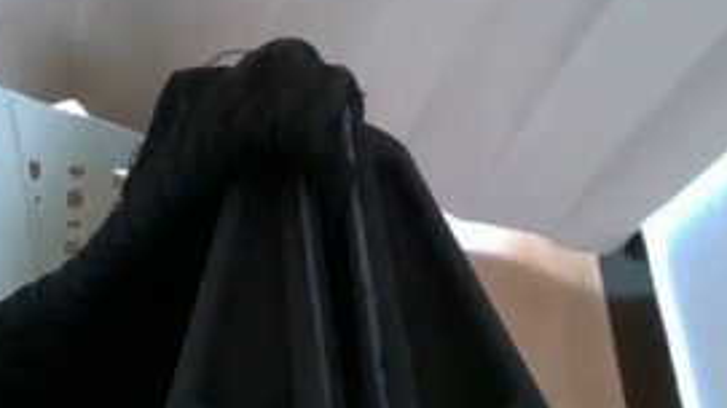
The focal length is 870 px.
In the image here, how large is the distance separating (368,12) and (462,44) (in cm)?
9.9

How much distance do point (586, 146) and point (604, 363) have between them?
0.28 metres

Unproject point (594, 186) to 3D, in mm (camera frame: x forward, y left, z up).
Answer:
(1036, -260, 21)

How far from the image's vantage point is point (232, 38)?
0.85 meters

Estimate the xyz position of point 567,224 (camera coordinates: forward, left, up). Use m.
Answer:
(1.103, -0.244, -0.023)

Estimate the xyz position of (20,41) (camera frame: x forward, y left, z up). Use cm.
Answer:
(84.5, 34.4, 16.3)

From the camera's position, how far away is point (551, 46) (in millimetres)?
854

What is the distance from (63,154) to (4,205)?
66 millimetres

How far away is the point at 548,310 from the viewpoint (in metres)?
1.11

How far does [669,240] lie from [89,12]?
2.360 ft

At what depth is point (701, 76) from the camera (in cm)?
88.5

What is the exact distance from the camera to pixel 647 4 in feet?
2.65

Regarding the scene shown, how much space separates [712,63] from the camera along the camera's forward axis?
2.855ft

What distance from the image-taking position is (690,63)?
0.87m

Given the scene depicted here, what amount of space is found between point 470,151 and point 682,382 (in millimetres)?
350

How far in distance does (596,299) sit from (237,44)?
0.57 meters

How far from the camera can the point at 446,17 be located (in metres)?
0.83

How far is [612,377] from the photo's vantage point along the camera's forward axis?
42.64 inches
